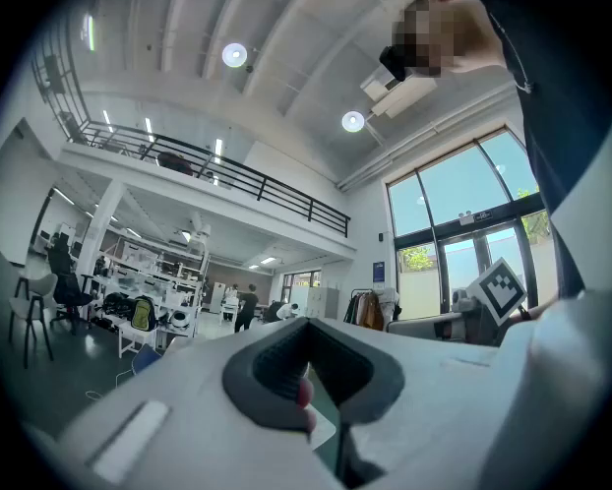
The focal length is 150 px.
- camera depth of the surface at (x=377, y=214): 350 cm
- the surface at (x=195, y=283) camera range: 188 cm
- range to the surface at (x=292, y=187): 331 cm
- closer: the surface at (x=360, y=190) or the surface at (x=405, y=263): The surface at (x=405, y=263)
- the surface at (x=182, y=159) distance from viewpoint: 221 cm
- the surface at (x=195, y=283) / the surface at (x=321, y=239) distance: 251 cm
